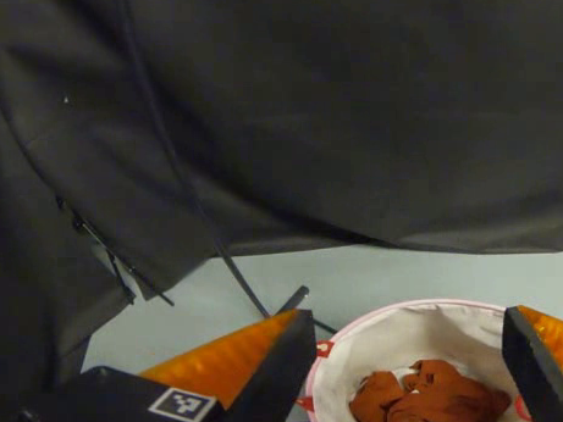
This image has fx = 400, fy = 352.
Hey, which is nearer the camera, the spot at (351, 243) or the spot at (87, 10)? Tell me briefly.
The nearer one is the spot at (87, 10).

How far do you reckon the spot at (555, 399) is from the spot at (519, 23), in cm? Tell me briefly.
It comes to 69.8 centimetres.

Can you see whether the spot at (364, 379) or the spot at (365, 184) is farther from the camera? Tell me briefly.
The spot at (365, 184) is further.

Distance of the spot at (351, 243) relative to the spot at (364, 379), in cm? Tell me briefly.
59.4 centimetres

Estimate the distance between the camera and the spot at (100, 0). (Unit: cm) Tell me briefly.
The depth is 60.9 centimetres.

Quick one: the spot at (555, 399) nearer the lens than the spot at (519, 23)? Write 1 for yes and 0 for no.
1

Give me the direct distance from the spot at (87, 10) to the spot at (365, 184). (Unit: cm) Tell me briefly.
About 78.7 centimetres apart.

